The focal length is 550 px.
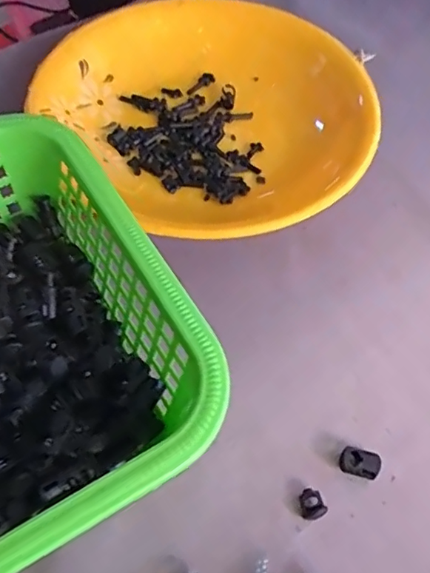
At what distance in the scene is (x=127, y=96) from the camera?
42.8 cm

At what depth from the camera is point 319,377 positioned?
0.327 metres

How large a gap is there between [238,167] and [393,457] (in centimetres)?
21.8

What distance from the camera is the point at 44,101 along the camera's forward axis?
15.07 inches

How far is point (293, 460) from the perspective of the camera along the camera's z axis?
29.8 centimetres

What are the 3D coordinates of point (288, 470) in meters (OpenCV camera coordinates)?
(0.039, 0.098, 0.295)

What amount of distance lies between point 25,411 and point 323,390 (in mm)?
165

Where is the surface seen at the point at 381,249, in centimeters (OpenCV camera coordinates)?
(11.4, -2.6, 37.4)

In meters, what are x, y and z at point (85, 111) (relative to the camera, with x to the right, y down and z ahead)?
(-0.096, -0.131, 0.406)

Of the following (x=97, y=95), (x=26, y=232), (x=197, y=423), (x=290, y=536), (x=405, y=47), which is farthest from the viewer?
(x=405, y=47)

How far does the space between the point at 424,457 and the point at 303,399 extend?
0.072 m

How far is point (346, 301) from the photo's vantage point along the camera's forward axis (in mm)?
355

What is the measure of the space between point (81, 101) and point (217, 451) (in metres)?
0.269

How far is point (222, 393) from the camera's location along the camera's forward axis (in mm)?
232

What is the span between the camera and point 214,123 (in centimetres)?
41.4

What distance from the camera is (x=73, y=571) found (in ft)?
0.863

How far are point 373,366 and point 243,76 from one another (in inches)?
10.18

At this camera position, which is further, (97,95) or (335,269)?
(97,95)

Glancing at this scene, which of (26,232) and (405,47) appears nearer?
(26,232)

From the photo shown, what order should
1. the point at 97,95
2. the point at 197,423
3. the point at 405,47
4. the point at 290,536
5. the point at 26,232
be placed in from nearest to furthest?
the point at 197,423 → the point at 290,536 → the point at 26,232 → the point at 97,95 → the point at 405,47

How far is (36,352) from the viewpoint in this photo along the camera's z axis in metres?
0.272

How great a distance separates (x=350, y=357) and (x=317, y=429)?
0.052 meters
